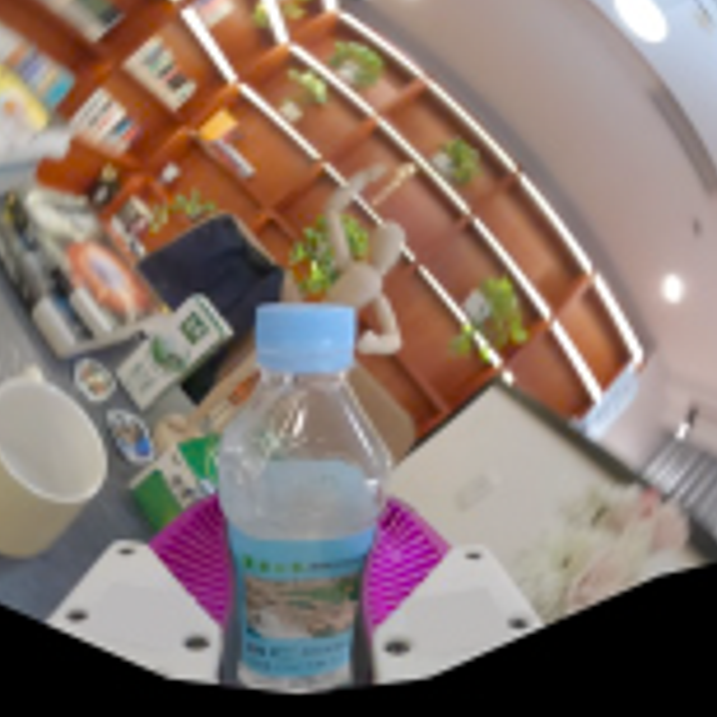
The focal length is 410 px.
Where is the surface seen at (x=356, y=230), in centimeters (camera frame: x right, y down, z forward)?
(-0.2, -71.3, 220.5)

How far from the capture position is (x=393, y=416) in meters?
1.08

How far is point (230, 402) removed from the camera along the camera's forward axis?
0.40 meters

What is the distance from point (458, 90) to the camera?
2058mm

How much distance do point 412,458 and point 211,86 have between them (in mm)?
2531

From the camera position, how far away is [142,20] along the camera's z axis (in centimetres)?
114.5

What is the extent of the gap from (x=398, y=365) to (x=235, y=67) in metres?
2.27

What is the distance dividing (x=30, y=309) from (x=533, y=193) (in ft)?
8.38

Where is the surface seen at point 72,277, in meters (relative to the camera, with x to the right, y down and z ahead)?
(-0.298, -0.081, 0.344)

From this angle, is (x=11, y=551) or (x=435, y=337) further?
(x=435, y=337)

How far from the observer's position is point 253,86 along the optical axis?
216.2 centimetres

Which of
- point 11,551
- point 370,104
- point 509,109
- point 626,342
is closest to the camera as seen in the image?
point 11,551

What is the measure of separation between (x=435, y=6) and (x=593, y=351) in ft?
7.93

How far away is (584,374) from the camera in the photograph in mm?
2516

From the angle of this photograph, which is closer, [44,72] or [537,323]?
[44,72]

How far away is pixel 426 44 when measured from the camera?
1.97 meters

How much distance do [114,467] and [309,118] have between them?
251.4cm

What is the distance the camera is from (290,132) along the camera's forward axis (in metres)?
2.18

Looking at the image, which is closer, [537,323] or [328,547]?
[328,547]

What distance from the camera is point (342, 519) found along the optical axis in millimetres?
98

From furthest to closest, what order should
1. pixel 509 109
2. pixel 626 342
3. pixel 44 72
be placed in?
pixel 626 342
pixel 509 109
pixel 44 72

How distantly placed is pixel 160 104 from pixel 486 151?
6.762 feet

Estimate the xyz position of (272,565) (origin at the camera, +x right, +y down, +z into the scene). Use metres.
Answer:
(-0.021, 0.057, 0.099)
